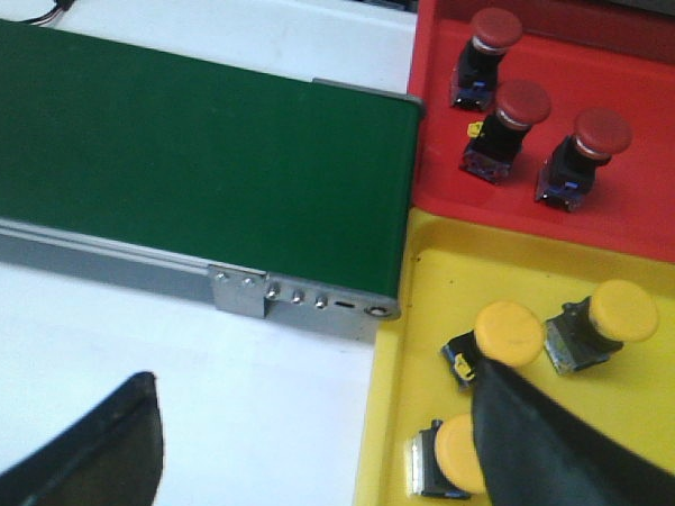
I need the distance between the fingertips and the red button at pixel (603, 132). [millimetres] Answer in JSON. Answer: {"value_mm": 338}
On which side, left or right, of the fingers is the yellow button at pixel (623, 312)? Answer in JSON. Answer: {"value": "right"}
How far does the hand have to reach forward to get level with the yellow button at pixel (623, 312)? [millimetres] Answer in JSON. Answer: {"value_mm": 185}
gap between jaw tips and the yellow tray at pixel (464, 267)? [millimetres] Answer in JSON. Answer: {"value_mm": 307}
